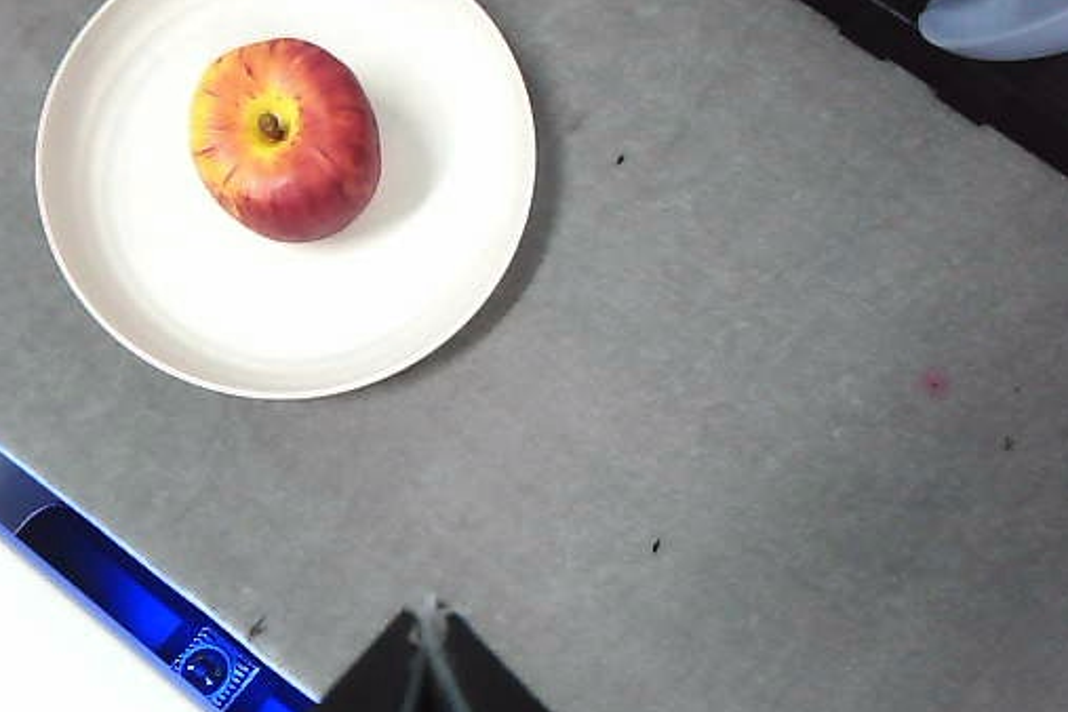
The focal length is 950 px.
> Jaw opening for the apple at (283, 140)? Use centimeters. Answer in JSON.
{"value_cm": 6.8}
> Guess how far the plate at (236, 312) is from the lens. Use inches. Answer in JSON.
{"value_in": 15.3}
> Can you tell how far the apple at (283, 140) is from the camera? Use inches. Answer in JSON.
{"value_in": 13.5}
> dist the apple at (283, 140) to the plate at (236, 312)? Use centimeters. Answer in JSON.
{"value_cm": 7.6}
